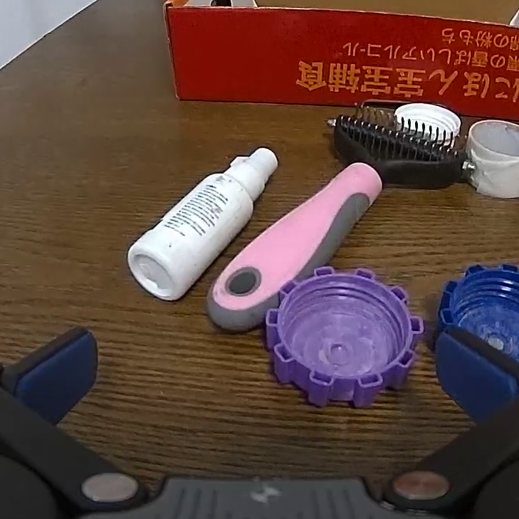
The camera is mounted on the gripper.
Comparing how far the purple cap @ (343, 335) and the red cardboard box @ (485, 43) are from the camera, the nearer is the purple cap.
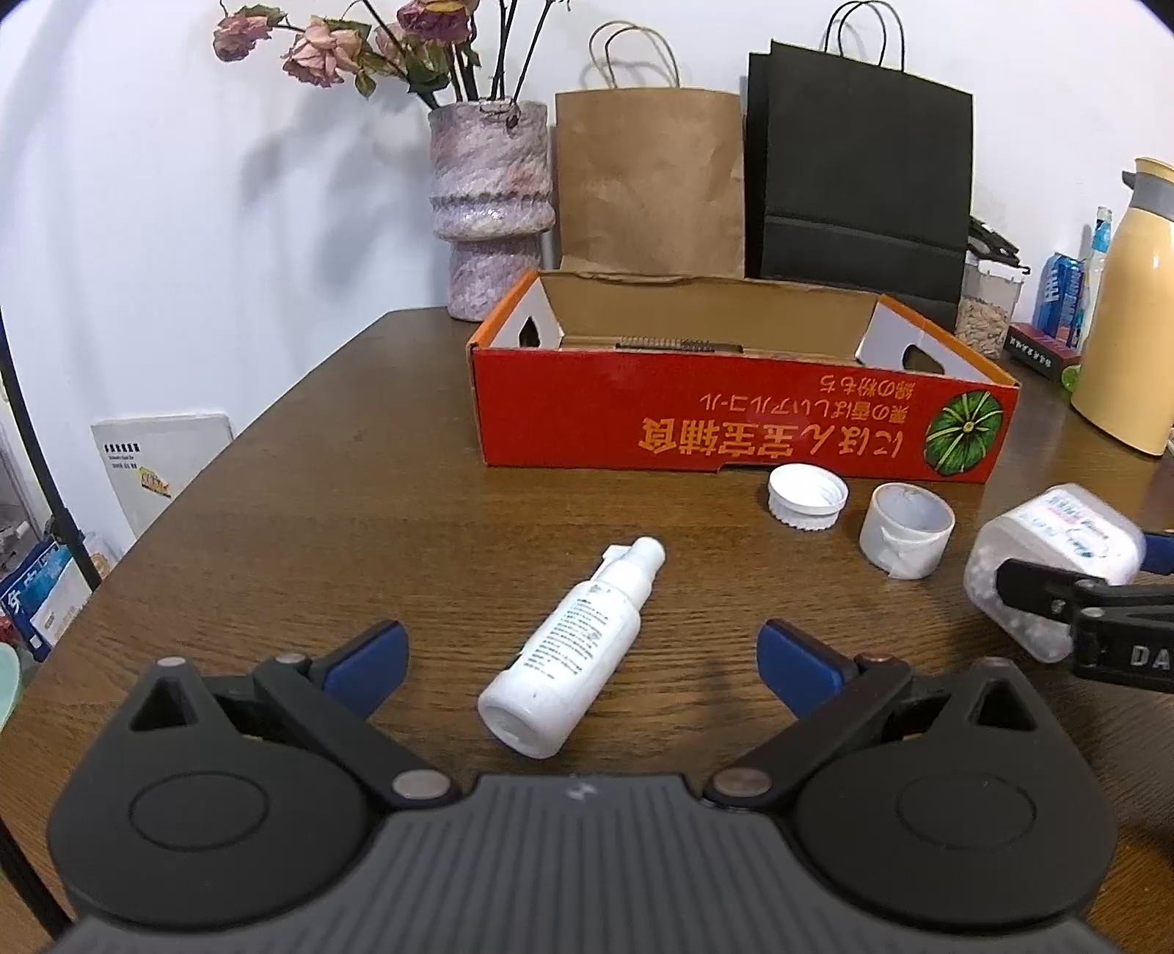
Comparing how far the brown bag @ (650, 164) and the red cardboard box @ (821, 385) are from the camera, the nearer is the red cardboard box.
